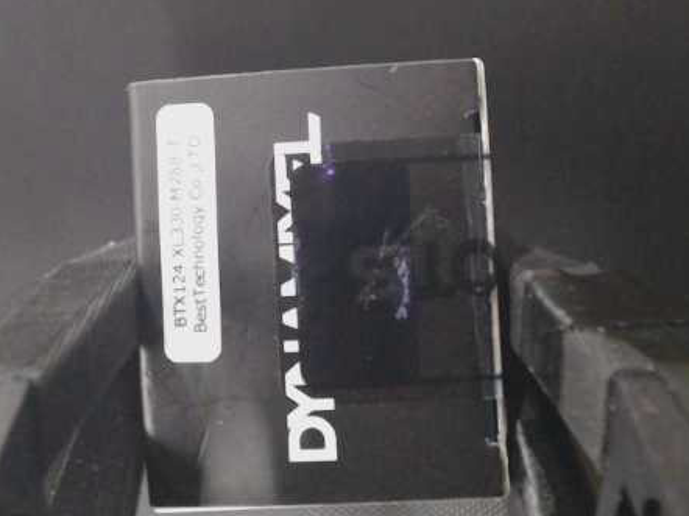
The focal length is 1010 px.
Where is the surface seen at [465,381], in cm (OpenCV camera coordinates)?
(1.5, 1.5, 12.8)

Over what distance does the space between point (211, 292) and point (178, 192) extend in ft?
0.045

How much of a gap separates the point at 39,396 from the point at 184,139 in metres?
0.046

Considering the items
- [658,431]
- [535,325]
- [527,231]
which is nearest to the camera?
[658,431]

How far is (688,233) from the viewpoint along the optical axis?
21.0 cm

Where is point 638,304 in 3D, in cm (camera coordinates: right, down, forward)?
(3.4, 0.5, 11.9)

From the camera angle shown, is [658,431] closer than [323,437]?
Yes

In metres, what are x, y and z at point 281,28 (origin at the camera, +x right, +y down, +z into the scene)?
(-0.014, -0.050, 0.221)

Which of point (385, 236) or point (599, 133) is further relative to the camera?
point (599, 133)

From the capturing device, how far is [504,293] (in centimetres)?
13.2

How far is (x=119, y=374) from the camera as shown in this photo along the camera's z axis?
0.430 ft

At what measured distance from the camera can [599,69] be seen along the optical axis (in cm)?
21.5

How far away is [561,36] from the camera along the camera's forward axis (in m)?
0.216

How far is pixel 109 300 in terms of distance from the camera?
0.121 m

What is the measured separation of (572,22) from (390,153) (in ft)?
0.336

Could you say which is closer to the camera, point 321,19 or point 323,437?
point 323,437

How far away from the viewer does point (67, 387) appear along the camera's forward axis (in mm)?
106

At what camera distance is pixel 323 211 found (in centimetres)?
13.0

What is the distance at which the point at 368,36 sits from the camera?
21.9cm

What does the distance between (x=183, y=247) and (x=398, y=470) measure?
0.129 feet

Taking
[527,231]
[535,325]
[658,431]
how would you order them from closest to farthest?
[658,431] < [535,325] < [527,231]

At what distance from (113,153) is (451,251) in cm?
11.3
